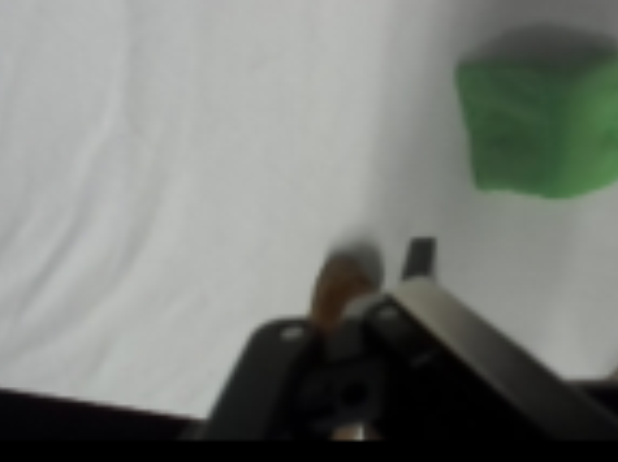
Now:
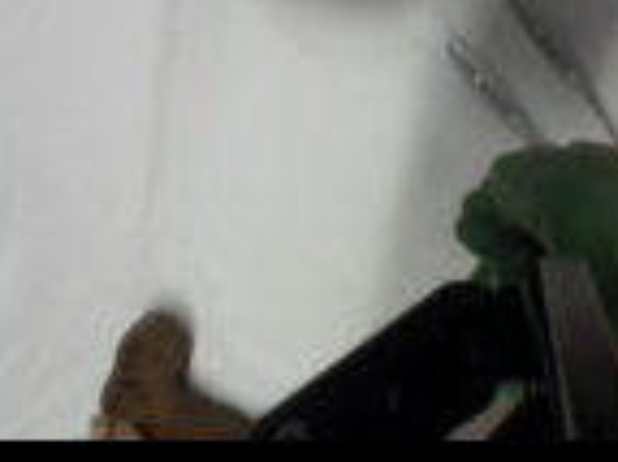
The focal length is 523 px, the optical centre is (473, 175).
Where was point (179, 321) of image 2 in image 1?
[362, 264]
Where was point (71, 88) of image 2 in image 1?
out of view
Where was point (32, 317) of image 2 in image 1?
[202, 261]
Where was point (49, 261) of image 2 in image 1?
[220, 198]
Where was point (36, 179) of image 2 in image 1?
[205, 102]
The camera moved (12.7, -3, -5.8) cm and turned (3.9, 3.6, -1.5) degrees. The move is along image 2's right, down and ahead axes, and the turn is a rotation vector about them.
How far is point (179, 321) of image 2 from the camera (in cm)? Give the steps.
Match in image 1: (362, 264)
Lens distortion: small
With the camera's turn undone = (362, 264) rotated by (-3.9, -3.6, 1.5) degrees = (322, 299)
Shift in x = 322 − 179 = 143 px
Pixels from centre = 322 − 473 = -151 px
Depth = (focal length × move right − pixels from centre × move ahead) ÷ shift = (523 × 12.7 − (-151) × (-5.8)) ÷ 143 = (6642.1 − 875.8) ÷ 143 = 5766.3 ÷ 143 = 40.3 cm
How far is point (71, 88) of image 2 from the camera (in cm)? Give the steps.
Match in image 1: out of view, so can't triangulate
Depth ≈ 35.9 cm
